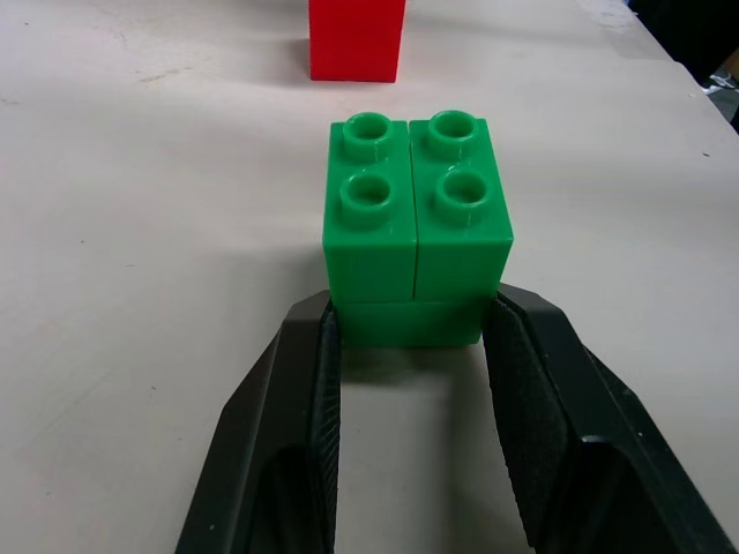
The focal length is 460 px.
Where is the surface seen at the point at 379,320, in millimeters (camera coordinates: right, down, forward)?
(2, 10, 100)

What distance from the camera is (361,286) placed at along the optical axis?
8.9cm

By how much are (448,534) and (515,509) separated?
1.3 centimetres

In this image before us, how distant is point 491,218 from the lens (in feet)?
0.264

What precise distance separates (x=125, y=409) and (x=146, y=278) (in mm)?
32

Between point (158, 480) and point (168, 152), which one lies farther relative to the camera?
point (168, 152)

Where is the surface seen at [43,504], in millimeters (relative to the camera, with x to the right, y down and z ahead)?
(-58, 41, 80)

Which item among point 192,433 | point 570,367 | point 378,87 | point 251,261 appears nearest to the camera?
point 570,367

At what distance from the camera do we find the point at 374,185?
84 mm

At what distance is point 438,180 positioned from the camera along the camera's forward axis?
82 mm

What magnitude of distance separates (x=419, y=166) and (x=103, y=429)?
0.265 ft

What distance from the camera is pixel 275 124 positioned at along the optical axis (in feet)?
0.482

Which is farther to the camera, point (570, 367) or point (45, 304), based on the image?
point (45, 304)

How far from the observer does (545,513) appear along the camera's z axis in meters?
0.069

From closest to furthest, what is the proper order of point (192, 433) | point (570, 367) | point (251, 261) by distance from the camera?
point (570, 367), point (192, 433), point (251, 261)

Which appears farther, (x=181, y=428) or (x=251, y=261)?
(x=251, y=261)

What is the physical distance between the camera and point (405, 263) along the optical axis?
82mm

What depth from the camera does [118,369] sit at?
9.6cm

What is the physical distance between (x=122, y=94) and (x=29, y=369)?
10.0 centimetres

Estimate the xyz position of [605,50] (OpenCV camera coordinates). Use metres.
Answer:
(0.101, -0.098, 0.194)

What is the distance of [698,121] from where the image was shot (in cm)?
16.6

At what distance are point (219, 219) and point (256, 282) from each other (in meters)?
0.024

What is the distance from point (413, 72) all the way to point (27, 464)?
162 millimetres
